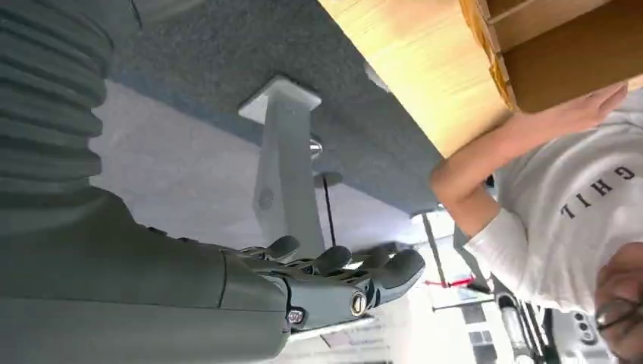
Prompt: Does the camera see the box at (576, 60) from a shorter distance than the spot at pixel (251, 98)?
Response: Yes

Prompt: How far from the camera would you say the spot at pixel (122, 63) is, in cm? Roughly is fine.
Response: 123 cm

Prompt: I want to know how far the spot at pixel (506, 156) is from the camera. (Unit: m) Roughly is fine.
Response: 0.55 m

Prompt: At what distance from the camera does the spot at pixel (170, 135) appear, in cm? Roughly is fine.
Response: 168 cm

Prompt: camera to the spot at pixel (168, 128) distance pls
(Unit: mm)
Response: 1627 mm

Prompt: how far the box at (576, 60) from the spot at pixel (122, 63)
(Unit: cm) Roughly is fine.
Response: 141 cm

